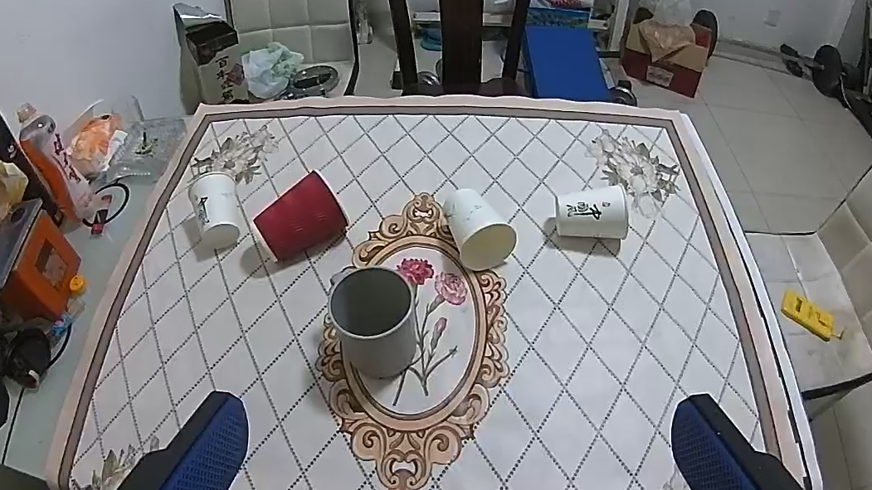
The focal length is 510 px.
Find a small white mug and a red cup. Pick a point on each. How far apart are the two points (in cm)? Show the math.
Small white mug: at (483, 235), depth ≈ 59.7 cm
Red cup: at (307, 213), depth ≈ 60.9 cm
Offset in the image plane ≈ 21.7 cm
Depth offset = 60.9 - 59.7 = 1.2 cm
Straight-line distance = √(offset in the image plane² + depth offset²) = √(21.7² + 1.2²) = 21.7 cm
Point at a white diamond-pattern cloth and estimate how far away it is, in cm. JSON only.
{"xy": [566, 475], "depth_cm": 47.4}
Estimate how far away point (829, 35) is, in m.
2.321
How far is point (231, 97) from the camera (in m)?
1.254
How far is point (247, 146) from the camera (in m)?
0.791
